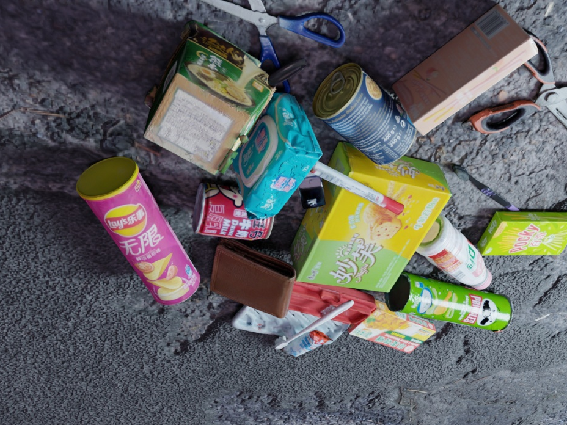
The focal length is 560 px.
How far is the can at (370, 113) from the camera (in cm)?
67.0
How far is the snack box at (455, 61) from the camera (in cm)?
65.1
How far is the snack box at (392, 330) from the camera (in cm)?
102.3
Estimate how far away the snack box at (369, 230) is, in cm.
79.5
